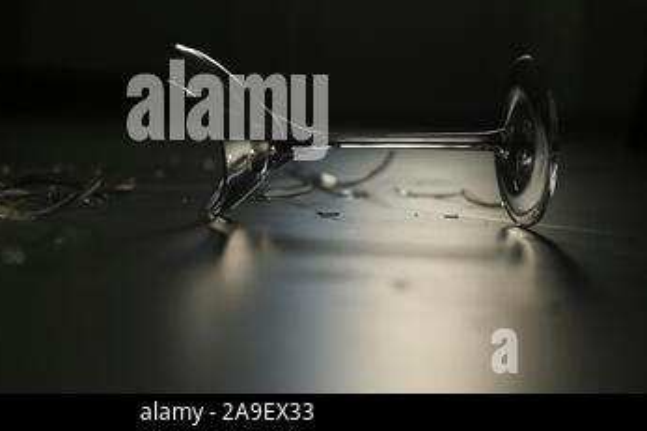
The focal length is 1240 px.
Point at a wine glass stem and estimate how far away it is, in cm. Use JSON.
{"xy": [424, 140], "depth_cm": 50.9}
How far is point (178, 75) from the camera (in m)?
0.48
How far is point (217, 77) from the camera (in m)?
0.48
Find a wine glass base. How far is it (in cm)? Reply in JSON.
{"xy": [528, 146], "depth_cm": 49.5}
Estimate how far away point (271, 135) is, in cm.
50.7
